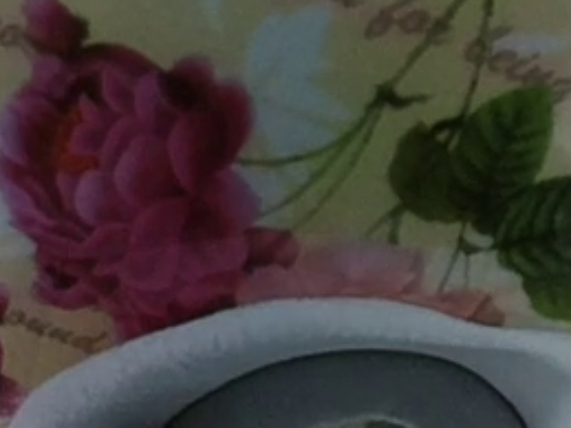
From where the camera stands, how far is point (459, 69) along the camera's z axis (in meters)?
0.07

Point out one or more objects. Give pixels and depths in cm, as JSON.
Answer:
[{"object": "dough", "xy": [345, 340], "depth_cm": 8.5}]

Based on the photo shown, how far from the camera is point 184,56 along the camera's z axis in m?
0.07

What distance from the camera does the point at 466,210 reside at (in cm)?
7.9

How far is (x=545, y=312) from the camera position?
86mm

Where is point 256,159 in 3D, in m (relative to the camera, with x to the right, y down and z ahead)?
(-0.003, -0.005, 0.076)

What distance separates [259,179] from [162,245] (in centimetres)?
1.4

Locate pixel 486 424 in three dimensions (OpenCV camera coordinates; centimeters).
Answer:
(2.2, 2.4, 8.2)

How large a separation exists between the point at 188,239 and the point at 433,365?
31 millimetres

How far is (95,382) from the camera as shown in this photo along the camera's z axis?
94mm

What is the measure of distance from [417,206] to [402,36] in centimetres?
1.9

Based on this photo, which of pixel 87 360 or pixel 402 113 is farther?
pixel 87 360

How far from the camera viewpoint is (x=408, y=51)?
70mm

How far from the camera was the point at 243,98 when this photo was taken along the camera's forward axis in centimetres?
7.3

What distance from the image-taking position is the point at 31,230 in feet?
0.27

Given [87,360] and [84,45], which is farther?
[87,360]

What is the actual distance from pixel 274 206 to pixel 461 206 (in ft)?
0.07
